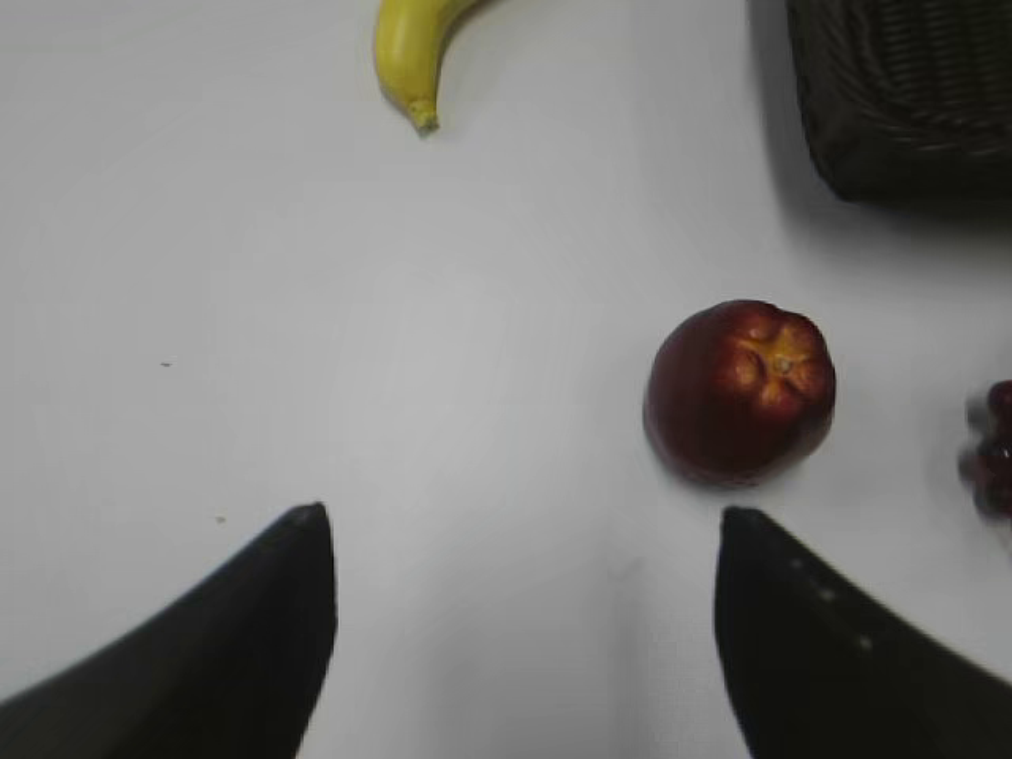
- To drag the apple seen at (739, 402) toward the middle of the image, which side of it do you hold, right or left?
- left
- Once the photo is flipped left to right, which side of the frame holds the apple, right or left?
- left
